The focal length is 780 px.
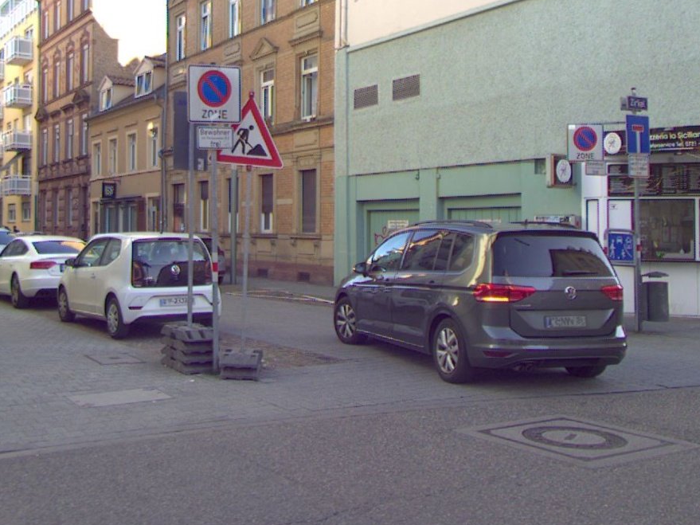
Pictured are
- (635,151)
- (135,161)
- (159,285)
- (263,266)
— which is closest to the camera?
(159,285)

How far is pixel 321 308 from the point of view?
15.2 metres

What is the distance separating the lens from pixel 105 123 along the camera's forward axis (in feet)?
120

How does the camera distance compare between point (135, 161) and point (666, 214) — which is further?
point (135, 161)

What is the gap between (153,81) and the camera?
108 feet

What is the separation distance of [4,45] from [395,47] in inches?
1469

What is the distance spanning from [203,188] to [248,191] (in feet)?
11.5

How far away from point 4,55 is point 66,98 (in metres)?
10.2

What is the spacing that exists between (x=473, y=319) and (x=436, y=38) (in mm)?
12508

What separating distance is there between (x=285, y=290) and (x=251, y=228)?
6.81 m

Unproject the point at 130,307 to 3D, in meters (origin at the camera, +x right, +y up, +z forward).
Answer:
(-3.05, -0.61, 10.59)

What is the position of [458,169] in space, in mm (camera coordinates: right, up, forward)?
(2450, 2088, 18577)

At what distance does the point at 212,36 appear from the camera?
28.0 meters

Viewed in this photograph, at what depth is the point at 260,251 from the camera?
25592mm

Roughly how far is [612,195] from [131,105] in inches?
945

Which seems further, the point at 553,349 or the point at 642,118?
the point at 642,118

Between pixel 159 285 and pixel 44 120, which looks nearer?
pixel 159 285

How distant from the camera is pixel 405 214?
67.4 ft

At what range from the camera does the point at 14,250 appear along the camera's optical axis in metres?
15.2

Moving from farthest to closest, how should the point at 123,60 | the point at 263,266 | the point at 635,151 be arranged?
the point at 123,60 → the point at 263,266 → the point at 635,151

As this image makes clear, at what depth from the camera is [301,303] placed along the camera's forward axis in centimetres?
1607

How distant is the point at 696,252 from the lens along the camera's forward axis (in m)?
15.5

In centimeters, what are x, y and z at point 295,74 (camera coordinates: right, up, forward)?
(-169, 555, 2385)
